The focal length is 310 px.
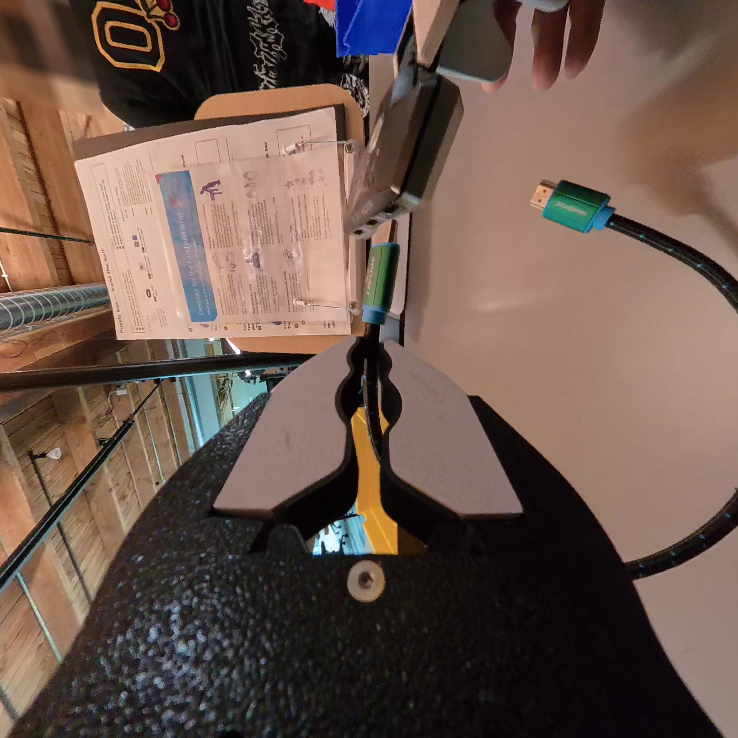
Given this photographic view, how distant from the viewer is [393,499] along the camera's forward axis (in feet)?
0.238

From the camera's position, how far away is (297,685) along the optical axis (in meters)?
0.039

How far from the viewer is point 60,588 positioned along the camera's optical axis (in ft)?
10.292

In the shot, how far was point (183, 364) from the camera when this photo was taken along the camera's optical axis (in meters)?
0.812

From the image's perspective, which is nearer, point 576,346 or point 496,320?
point 576,346

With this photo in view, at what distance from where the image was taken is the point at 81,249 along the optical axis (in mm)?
4278

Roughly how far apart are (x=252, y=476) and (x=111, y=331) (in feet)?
17.199

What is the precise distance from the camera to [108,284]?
0.533 metres

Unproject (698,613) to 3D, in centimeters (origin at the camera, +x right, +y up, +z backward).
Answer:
(19.4, -14.4, -18.3)

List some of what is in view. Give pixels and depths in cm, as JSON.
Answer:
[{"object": "blue collar", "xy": [374, 314], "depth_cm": 12.8}, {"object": "table", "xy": [559, 359], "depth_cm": 25.3}]

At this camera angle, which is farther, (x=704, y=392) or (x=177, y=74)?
(x=177, y=74)

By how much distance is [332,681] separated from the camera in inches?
1.56

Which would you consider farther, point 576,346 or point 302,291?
point 302,291

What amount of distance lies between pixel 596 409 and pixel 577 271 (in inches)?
4.06

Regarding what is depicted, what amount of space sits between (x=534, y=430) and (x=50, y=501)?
16.537 feet

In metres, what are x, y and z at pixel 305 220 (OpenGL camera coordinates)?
(-0.088, 0.205, -0.427)

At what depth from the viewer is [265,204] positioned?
0.431m

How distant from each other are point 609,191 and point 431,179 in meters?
0.168
